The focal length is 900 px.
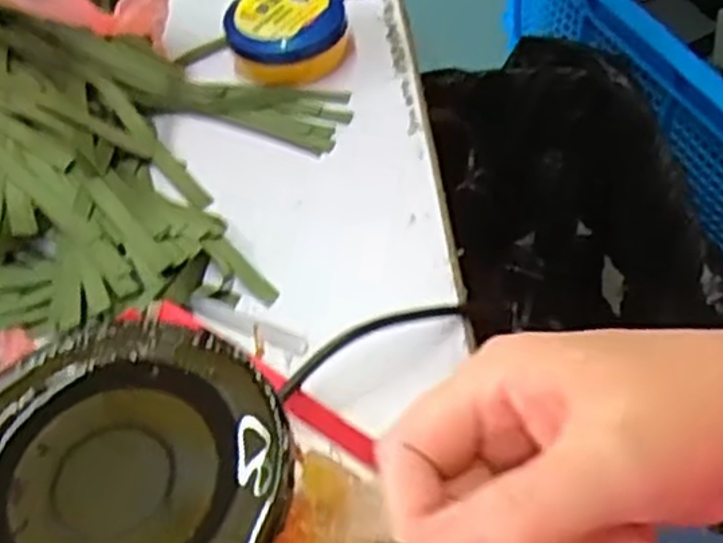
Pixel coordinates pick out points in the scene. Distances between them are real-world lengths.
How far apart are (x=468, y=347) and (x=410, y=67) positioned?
198 mm

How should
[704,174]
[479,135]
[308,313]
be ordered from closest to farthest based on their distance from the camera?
1. [308,313]
2. [704,174]
3. [479,135]

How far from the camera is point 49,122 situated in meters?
0.488

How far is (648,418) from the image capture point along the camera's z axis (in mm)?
227

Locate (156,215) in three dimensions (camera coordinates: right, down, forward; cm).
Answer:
(-10.4, -2.8, 45.6)

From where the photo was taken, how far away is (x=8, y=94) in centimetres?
49.3

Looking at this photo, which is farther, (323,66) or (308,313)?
(323,66)

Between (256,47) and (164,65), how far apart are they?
0.066 metres

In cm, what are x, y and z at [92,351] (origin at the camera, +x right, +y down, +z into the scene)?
(-9.6, 2.9, 32.3)

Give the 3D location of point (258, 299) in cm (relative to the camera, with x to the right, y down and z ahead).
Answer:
(-5.0, 1.3, 43.4)

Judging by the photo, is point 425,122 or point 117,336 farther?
point 425,122

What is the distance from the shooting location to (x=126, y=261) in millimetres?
441

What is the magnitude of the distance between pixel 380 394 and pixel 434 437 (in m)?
0.141

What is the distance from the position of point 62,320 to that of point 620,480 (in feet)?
0.957

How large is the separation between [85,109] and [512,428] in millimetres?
348

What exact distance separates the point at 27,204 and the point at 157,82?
0.121 metres

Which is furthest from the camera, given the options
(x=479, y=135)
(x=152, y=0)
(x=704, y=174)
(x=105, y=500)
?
(x=479, y=135)

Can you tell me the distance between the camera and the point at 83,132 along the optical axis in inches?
19.38

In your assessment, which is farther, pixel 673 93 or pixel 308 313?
pixel 673 93

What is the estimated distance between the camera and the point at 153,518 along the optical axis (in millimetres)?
289

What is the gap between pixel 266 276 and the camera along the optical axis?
0.442m

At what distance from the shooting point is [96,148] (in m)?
0.491

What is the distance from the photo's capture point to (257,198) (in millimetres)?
474
